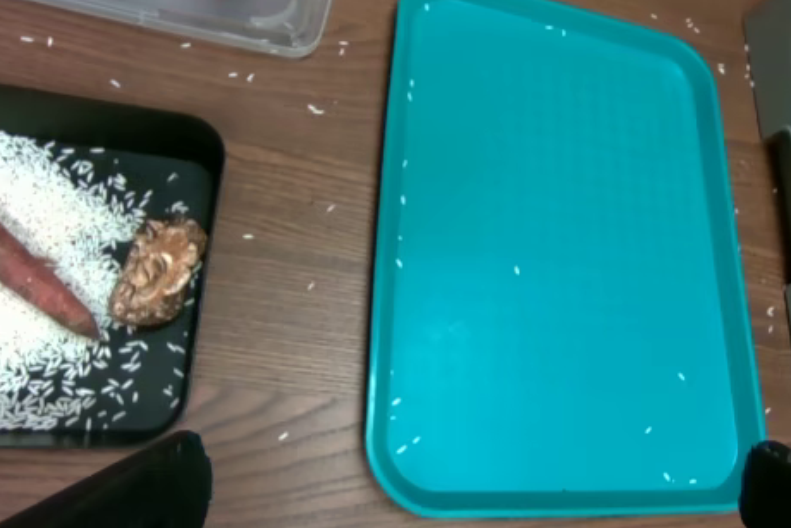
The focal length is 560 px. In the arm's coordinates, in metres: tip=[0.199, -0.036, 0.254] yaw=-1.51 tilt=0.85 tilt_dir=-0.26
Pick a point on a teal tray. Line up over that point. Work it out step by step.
Teal tray: pixel (566, 384)
Going straight down, the gripper lands at: (320, 459)
Gap right in the picture ≈ 0.164 m
Gap up in the picture ≈ 0.053 m
Picture right, in the arm's axes = (cos(yaw), sin(yaw)) = (cos(-1.51), sin(-1.51)) = (0.061, -0.998)
Picture up, in the arm's axes = (-sin(yaw), cos(yaw)) = (0.998, 0.061)
Move = gap right × picture right + gap up × picture up = 0.164 × (0.061, -0.998) + 0.053 × (0.998, 0.061) = (0.063, -0.160) m
New position = tip + move = (0.199, -0.036) + (0.063, -0.160) = (0.262, -0.196) m
Distance to move = √(0.063² + (-0.160)²) = 0.172 m
Lined up before moving (within 0.02 m)? 0.172 ≥ 0.02, so no
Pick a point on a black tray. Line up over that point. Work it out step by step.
Black tray: pixel (157, 143)
Going straight down, the gripper lands at: (320, 459)
Gap right in the picture ≈ -0.117 m
Gap up in the picture ≈ 0.178 m
Picture right, in the arm's axes = (cos(yaw), sin(yaw)) = (cos(-1.51), sin(-1.51)) = (0.061, -0.998)
Picture up, in the arm's axes = (-sin(yaw), cos(yaw)) = (0.998, 0.061)
Move = gap right × picture right + gap up × picture up = -0.117 × (0.061, -0.998) + 0.178 × (0.998, 0.061) = (0.171, 0.128) m
New position = tip + move = (0.199, -0.036) + (0.171, 0.128) = (0.370, 0.092) m
Distance to move = √(0.171² + 0.128²) = 0.214 m
Lined up before moving (within 0.02 m)? 0.214 ≥ 0.02, so no
